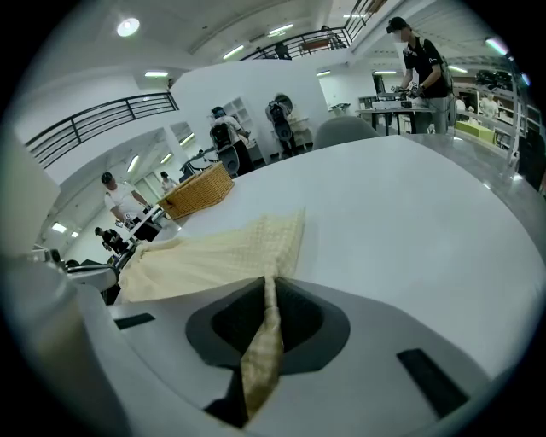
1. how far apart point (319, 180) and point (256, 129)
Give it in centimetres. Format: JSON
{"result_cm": 361.4}
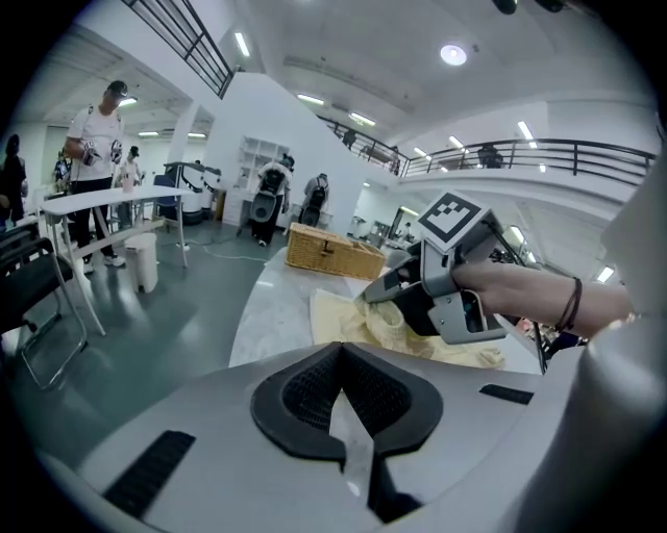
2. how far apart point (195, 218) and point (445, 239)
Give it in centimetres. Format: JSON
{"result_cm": 349.6}
